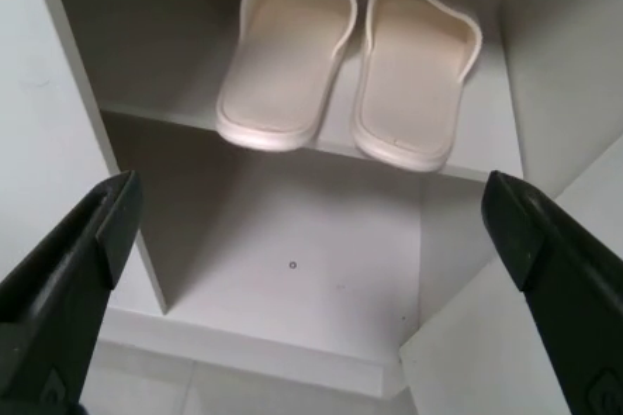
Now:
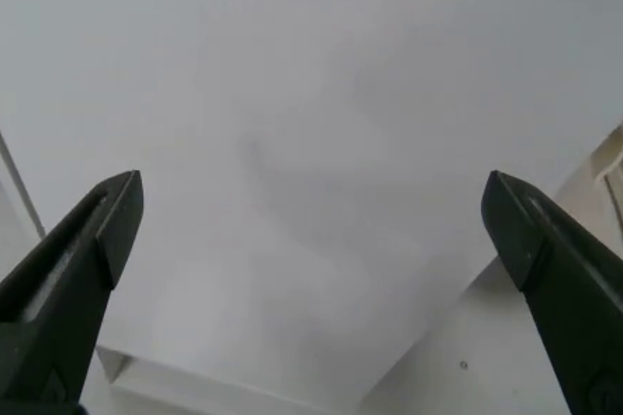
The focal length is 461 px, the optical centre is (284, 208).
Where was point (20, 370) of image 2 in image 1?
on the gripper
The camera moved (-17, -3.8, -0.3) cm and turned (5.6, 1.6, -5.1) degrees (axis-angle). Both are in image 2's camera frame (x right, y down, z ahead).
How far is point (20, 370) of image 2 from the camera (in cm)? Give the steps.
Same point in image 1: it moves with the camera, so can't triangulate
Depth ≈ 6.6 cm
